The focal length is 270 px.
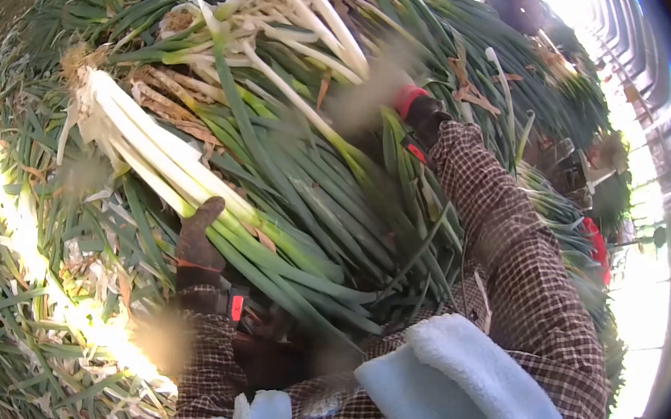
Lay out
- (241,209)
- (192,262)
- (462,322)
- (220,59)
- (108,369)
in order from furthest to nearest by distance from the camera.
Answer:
(108,369) > (220,59) > (241,209) > (192,262) > (462,322)

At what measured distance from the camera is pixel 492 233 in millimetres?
269

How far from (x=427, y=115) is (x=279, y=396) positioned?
396 mm

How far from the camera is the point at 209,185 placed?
33.7 centimetres

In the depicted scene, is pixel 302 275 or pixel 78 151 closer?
pixel 302 275

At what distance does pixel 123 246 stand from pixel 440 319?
0.662 meters

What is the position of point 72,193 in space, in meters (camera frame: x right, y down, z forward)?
(-0.715, -0.053, 0.482)

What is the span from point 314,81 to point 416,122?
0.236 metres

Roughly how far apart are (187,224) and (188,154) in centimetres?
9.5

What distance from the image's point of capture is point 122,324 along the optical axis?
49.2cm

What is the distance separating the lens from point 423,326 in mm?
208

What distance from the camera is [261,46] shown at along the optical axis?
18.92 inches

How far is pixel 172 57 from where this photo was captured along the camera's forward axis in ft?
1.433

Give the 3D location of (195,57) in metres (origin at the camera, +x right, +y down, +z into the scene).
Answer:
(-0.276, -0.327, 0.446)

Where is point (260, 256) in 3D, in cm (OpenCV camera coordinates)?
(-10.8, 6.9, 37.9)

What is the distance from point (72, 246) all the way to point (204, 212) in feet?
1.743

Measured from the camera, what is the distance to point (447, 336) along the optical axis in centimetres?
18.5

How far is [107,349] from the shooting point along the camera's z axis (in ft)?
1.556

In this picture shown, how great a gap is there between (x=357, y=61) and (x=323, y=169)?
0.674 ft

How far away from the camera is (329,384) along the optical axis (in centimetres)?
31.3

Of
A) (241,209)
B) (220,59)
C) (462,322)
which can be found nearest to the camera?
(462,322)
